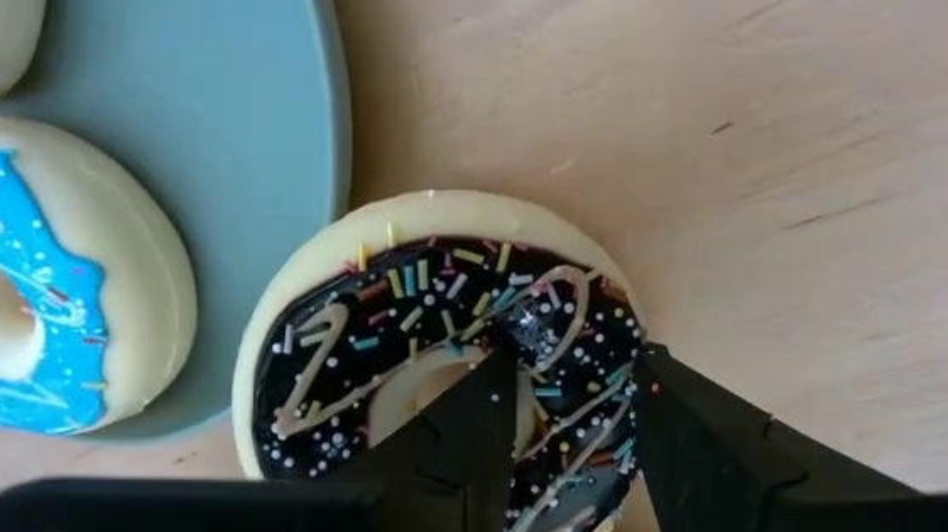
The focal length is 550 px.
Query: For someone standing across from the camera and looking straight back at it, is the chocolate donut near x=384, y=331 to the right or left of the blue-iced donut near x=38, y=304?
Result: left
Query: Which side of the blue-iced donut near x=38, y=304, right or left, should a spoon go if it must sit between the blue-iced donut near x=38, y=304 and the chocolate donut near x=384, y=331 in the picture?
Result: right
